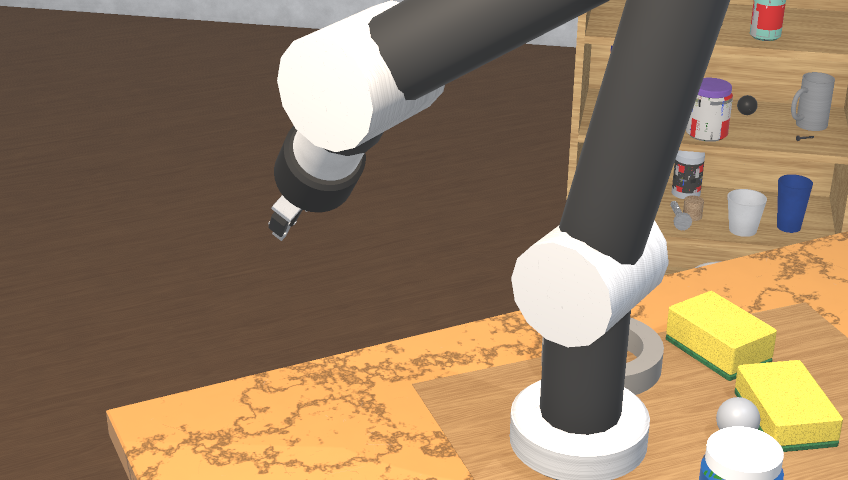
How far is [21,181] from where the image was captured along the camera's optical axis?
12.145 feet

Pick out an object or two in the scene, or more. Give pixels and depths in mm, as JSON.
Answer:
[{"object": "ball", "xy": [738, 414], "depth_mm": 1200}]

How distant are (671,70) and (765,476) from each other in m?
0.301

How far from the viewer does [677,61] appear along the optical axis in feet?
3.228

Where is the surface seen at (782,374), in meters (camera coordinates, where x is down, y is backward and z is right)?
(0.121, -1.258, 0.323)

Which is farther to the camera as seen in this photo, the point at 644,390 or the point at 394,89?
the point at 644,390

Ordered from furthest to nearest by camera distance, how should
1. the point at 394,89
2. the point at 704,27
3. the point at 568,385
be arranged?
1. the point at 568,385
2. the point at 394,89
3. the point at 704,27

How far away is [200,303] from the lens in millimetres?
3157

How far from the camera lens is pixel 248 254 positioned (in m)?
3.360

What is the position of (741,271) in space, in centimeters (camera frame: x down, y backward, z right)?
(3.4, -148.7, 33.8)

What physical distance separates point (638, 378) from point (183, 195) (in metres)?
2.514

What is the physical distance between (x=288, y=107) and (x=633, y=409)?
1.311 feet

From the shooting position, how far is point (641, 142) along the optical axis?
1.022 metres

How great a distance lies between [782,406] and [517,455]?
23.6cm

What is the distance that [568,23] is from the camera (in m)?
4.593

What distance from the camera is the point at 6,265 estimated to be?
3303 millimetres

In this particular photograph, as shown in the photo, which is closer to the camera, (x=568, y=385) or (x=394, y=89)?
(x=394, y=89)

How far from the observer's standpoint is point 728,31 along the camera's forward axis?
2.822 m
